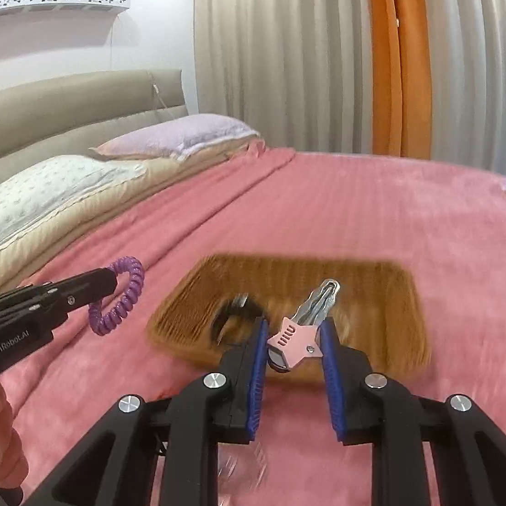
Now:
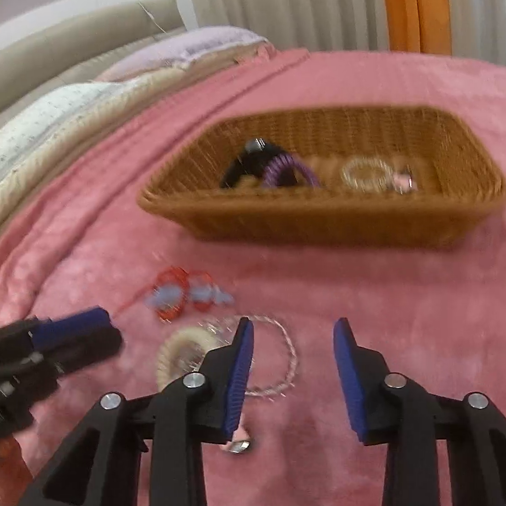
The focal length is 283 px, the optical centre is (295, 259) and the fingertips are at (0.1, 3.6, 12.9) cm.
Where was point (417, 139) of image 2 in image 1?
[374, 289]
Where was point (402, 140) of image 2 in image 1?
[361, 290]
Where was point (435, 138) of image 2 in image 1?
[387, 292]
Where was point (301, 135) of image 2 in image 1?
[278, 278]
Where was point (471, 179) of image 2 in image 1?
[406, 340]
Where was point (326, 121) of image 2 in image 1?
[300, 269]
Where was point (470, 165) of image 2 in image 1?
[407, 328]
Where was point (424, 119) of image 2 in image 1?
[381, 274]
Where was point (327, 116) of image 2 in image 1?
[301, 265]
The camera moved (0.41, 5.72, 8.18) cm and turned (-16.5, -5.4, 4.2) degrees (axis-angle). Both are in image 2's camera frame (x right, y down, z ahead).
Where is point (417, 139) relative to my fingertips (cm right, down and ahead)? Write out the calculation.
In image 1: (374, 289)
Lens distortion: too large to triangulate
Depth by eye ≈ 26.8 cm
Right of the camera ≈ 13.3 cm
Down from the camera ≈ -13.1 cm
From the fingertips = (right, down, depth) - fingertips = (13.3, -13.1, 26.8) - (0.1, 3.6, 12.9) = (13.2, -16.7, 13.9) cm
Would the fingertips close on that exact spot? no
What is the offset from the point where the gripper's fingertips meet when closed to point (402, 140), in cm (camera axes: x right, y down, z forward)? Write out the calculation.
In image 1: (361, 290)
Lens distortion: too large to triangulate
Depth by eye ≈ 27.5 cm
Right of the camera ≈ 11.7 cm
Down from the camera ≈ -13.0 cm
From the fingertips = (right, down, depth) - fingertips = (11.7, -13.0, 27.5) - (0.1, 3.6, 12.9) = (11.6, -16.6, 14.6) cm
Would the fingertips close on that exact spot? no
